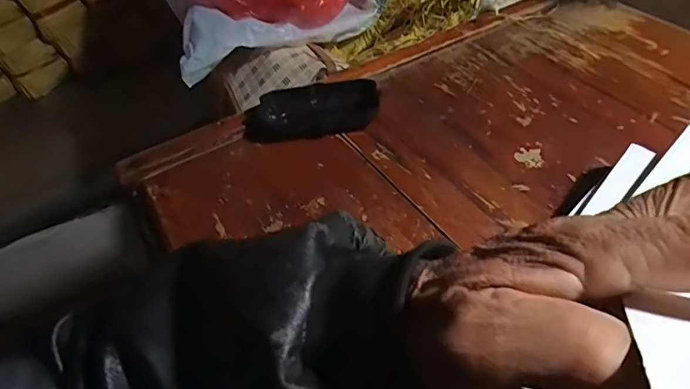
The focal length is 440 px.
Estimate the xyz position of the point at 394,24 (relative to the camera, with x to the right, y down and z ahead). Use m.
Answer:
(0.067, -0.229, 0.600)

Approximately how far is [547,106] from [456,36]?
150 millimetres

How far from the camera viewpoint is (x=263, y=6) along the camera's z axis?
1.739 ft

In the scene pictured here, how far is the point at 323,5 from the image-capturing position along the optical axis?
525mm

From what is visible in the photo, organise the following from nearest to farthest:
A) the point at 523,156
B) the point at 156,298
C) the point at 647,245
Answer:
the point at 647,245, the point at 156,298, the point at 523,156

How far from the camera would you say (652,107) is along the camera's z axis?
1.372 feet

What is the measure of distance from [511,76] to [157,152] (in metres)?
0.362

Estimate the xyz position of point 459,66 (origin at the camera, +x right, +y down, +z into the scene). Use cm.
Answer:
(12.5, -14.0, 48.6)

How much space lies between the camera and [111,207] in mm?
1067

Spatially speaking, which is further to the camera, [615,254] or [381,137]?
[381,137]

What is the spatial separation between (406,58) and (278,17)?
0.175 metres

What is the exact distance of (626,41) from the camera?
0.495 m

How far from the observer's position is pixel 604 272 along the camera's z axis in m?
0.122

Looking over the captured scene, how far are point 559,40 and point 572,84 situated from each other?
0.086m

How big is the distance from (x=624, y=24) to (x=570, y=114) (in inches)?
7.58

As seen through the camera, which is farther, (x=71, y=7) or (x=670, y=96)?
(x=71, y=7)

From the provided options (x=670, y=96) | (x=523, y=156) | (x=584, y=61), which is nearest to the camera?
(x=523, y=156)

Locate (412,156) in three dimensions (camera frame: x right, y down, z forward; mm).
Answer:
(60, -34, 395)

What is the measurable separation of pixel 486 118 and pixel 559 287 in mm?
324

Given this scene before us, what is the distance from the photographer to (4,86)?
1.059 m

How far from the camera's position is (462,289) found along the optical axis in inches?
5.16

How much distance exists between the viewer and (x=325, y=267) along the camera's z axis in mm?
182
